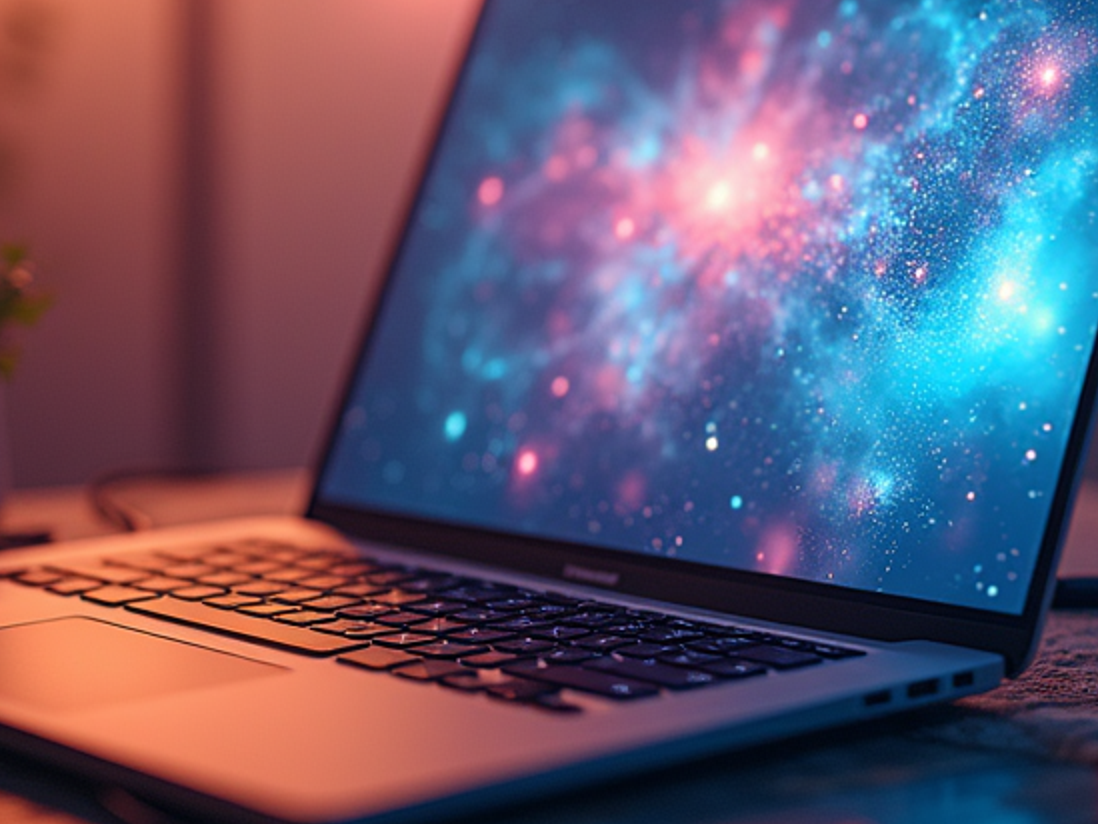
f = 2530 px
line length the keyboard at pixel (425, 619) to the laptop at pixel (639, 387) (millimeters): 108
